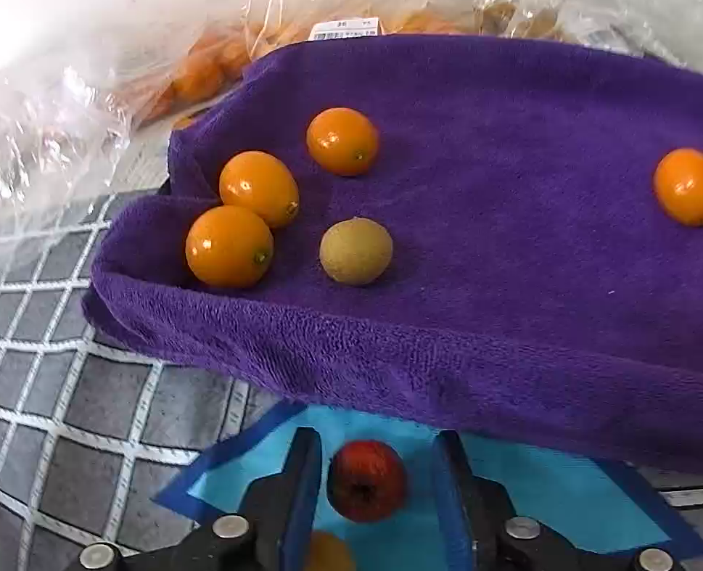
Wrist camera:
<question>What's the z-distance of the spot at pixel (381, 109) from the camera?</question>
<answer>23.9 cm.</answer>
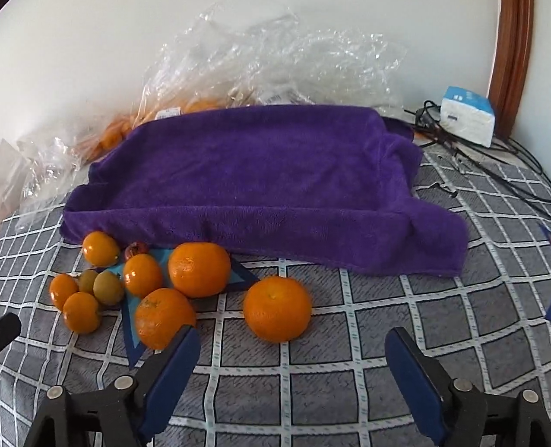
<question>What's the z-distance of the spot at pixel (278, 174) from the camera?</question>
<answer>25.9 cm.</answer>
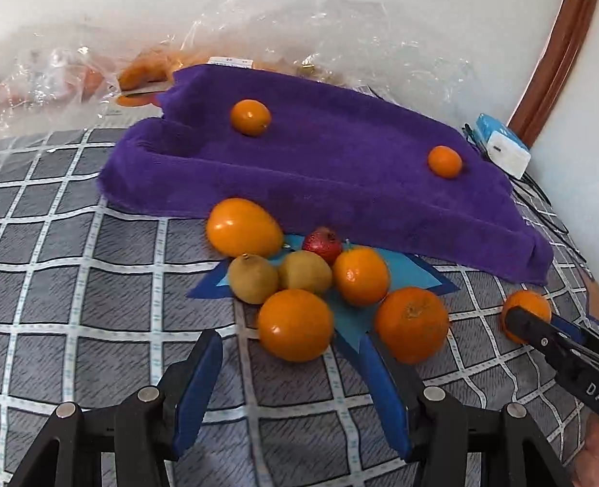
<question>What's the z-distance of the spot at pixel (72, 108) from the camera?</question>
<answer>19.3 cm.</answer>
